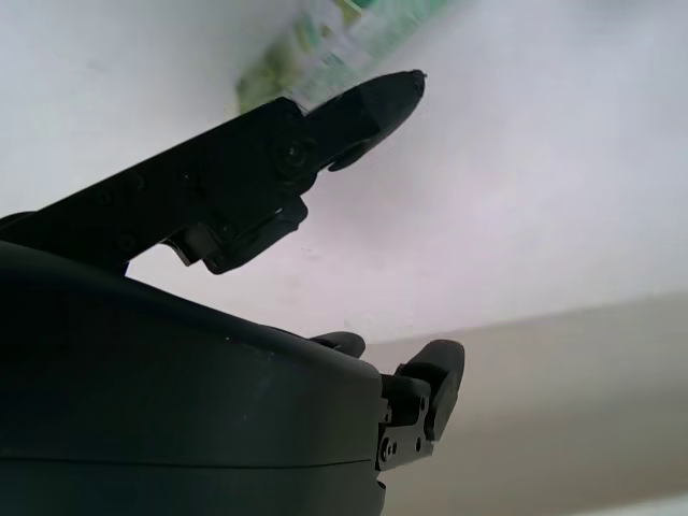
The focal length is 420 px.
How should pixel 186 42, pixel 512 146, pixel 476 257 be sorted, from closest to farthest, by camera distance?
1. pixel 186 42
2. pixel 512 146
3. pixel 476 257

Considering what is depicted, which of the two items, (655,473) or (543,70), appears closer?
(543,70)

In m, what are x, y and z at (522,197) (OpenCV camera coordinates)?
(0.150, -0.055, 0.372)

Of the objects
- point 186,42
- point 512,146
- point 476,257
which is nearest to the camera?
point 186,42

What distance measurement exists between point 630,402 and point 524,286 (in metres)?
0.213

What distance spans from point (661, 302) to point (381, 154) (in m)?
0.506

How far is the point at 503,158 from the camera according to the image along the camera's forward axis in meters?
0.327

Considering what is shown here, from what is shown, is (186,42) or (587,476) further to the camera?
(587,476)

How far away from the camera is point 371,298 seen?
0.480m

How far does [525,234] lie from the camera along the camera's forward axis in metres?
0.421

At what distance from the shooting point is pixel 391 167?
1.043ft

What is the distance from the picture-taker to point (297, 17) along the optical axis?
21.7 cm

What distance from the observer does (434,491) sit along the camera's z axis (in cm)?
51.1

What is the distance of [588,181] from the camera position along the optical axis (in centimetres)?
36.9

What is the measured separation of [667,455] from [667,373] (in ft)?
0.330

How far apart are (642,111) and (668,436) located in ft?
1.439

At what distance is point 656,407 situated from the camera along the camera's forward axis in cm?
53.6

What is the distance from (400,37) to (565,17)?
0.098 meters

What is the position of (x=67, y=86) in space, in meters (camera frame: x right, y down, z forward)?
(-0.157, -0.095, 0.230)

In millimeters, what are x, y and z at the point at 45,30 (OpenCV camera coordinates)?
(-153, -114, 208)

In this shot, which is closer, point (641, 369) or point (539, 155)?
point (539, 155)

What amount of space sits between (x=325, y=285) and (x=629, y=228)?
12.87 inches

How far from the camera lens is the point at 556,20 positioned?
24.1 centimetres
